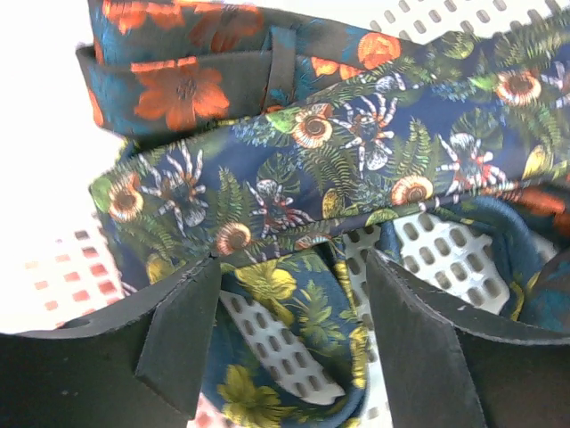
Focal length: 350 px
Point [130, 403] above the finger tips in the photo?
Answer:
No.
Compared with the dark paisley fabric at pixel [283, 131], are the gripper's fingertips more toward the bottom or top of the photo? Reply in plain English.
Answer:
The gripper's fingertips are nearer the bottom of the photo than the dark paisley fabric at pixel [283, 131].
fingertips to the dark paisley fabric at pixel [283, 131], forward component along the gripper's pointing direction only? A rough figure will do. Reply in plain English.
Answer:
Looking down the gripper's axis, the fingertips are behind the dark paisley fabric at pixel [283, 131] by 5 centimetres.
